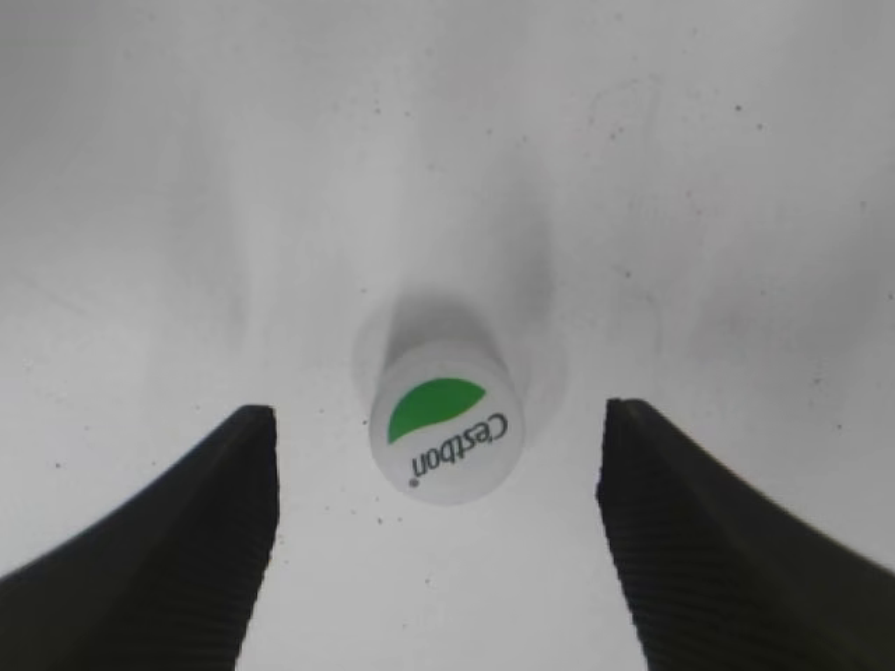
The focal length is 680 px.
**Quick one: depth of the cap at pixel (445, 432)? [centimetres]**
13.0 cm.

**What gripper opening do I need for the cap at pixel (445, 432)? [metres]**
0.029 m.

